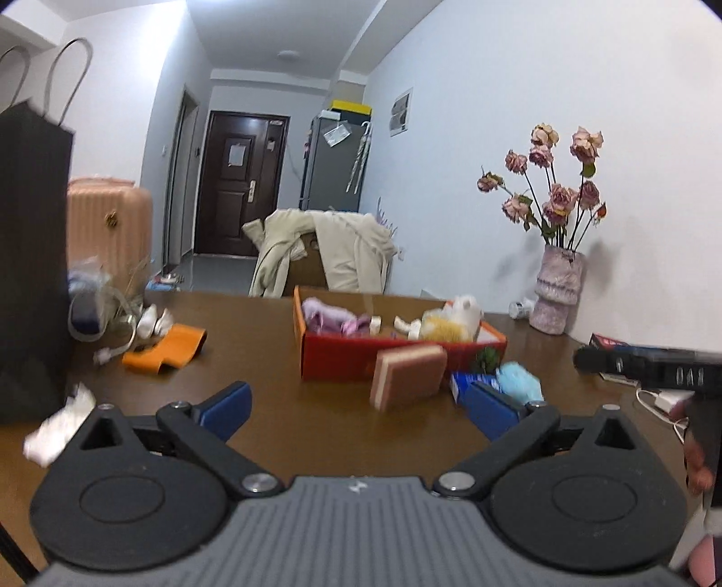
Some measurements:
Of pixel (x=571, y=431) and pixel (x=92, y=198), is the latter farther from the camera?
yes
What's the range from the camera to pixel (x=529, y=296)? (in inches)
40.8 in
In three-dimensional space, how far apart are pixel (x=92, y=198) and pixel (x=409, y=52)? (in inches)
102.6 in
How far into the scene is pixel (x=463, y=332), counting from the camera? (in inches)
21.5 in
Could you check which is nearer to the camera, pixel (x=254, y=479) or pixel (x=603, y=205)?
pixel (x=254, y=479)
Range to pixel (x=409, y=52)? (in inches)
83.3 in
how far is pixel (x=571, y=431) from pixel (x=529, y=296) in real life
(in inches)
42.8 in
